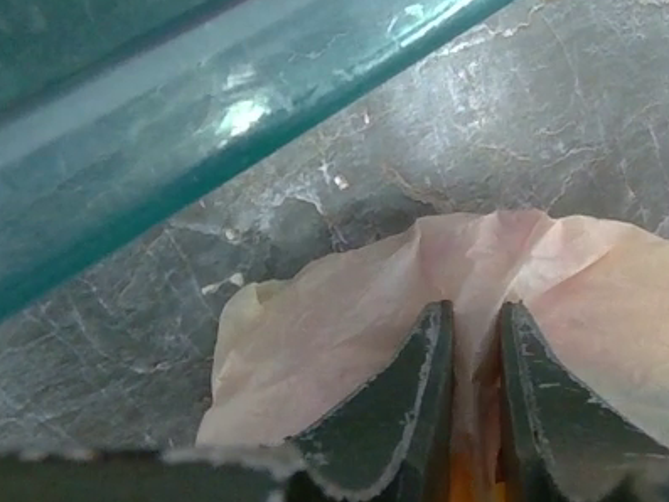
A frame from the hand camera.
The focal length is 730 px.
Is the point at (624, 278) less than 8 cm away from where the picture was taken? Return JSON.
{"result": false}
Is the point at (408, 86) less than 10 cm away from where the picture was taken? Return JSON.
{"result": false}
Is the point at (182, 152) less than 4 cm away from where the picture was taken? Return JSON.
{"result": false}
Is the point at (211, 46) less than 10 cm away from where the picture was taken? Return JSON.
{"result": true}
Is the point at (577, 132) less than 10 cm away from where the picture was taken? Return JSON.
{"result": false}
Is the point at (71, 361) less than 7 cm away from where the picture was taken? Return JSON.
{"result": false}
